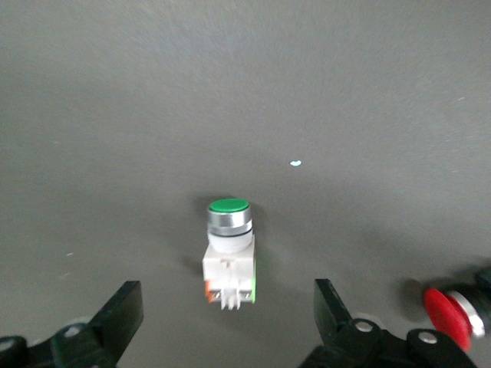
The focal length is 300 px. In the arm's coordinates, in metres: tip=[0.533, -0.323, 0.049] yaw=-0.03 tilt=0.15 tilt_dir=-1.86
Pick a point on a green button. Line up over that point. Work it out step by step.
Green button: at (229, 246)
Going straight down, the gripper lands at: (231, 283)
Error right in the image ≈ -0.001 m
Error up in the image ≈ 0.022 m
Image right, in the arm's axes = (cos(yaw), sin(yaw)) = (cos(-0.03), sin(-0.03)) = (1.000, -0.030)
Image up, in the arm's axes = (-sin(yaw), cos(yaw)) = (0.030, 1.000)
Move = error right * image right + error up * image up = -0.001 * (1.000, -0.030) + 0.022 * (0.030, 1.000) = (0.000, 0.022) m
Target = tip + move = (0.533, -0.323) + (0.000, 0.022) = (0.533, -0.301) m
Length of the move = sqrt(0.000^2 + 0.022^2) = 0.022 m
Lined up before moving (within 0.02 m)? 0.022 >= 0.02, so no
